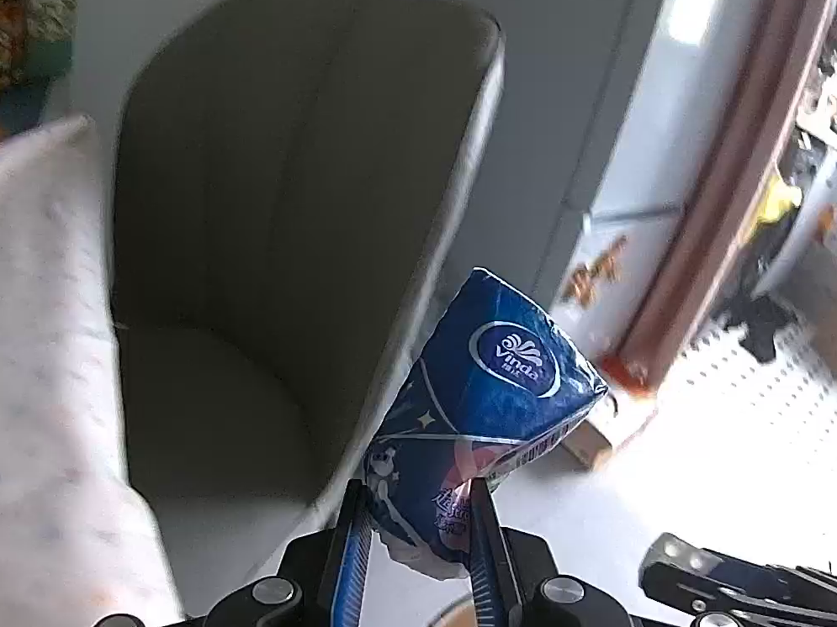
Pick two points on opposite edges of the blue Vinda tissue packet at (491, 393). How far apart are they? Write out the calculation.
Physical size ≈ 6.8 cm
Edges: (380, 534), (551, 318)
Apparent size = √((551 − 380)² + (534 − 318)²) = 275 px
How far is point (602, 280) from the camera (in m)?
1.000
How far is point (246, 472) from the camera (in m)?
0.509
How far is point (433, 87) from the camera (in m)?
0.386
